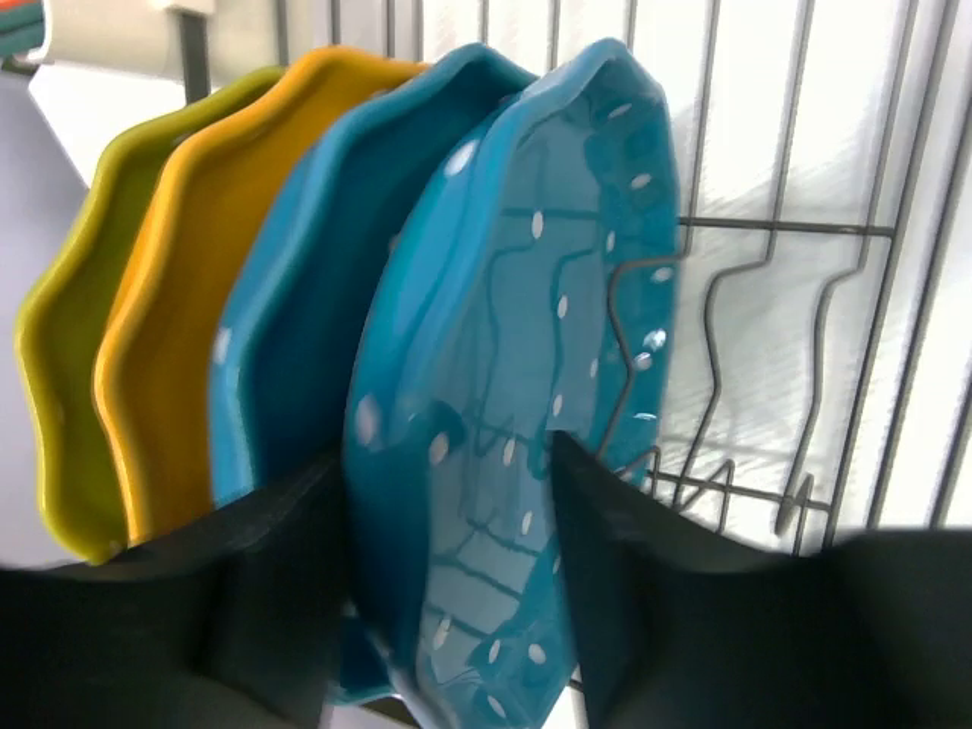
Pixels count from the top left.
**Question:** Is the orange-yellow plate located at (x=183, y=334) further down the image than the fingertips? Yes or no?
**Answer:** No

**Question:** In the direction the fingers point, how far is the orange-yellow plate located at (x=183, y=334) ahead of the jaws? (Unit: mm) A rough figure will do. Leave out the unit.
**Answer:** 12

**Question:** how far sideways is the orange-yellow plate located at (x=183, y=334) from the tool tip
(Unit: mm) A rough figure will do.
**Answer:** 64 left

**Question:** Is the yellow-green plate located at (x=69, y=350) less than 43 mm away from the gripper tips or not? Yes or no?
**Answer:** No

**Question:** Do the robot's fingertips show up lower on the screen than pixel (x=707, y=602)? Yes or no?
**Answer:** No

